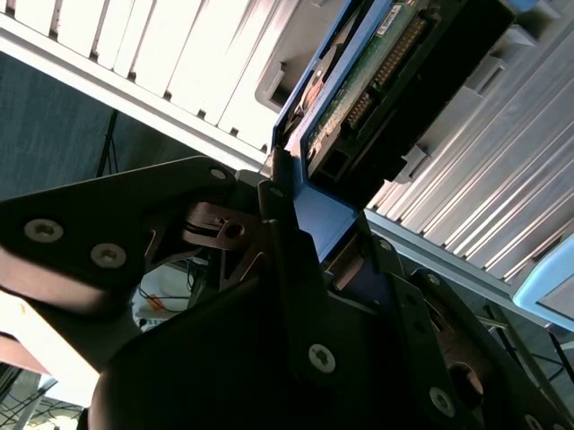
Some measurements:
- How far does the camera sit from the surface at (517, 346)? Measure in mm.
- Estimated at 1489 millimeters.
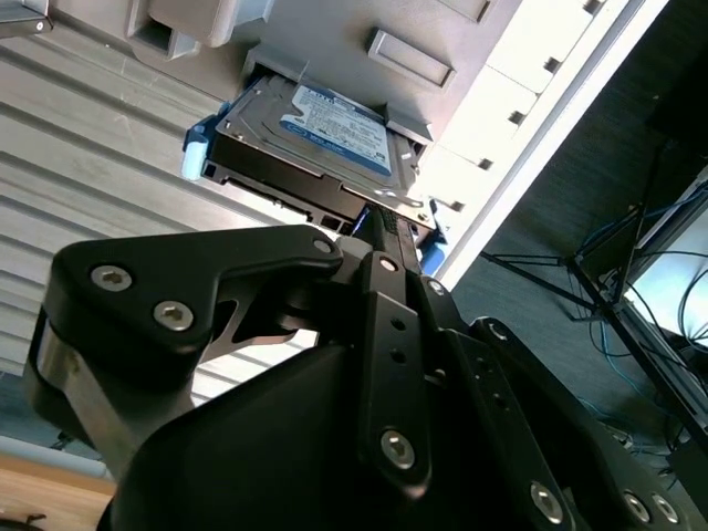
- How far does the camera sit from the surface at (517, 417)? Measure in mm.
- Estimated at 80 millimeters.
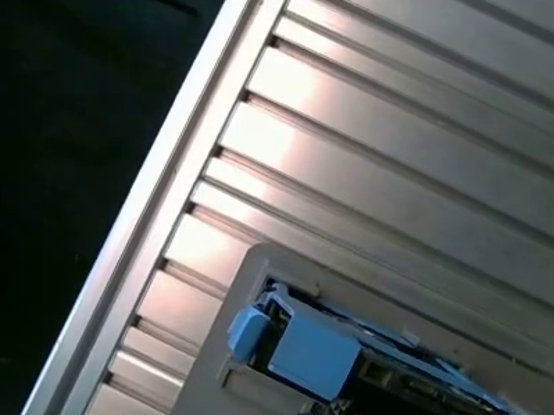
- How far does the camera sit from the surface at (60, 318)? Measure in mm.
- Estimated at 1154 millimeters.
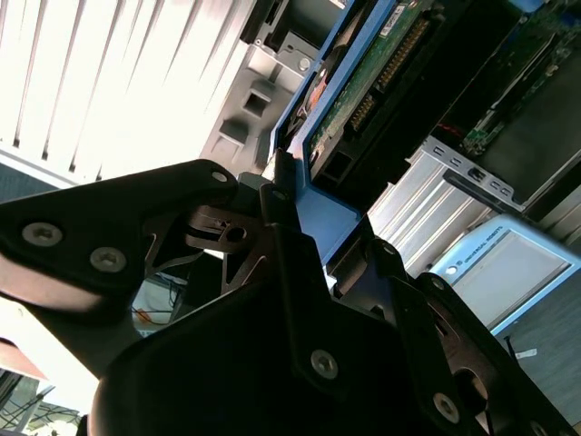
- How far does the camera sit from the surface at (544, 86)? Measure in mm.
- Estimated at 456 millimeters.
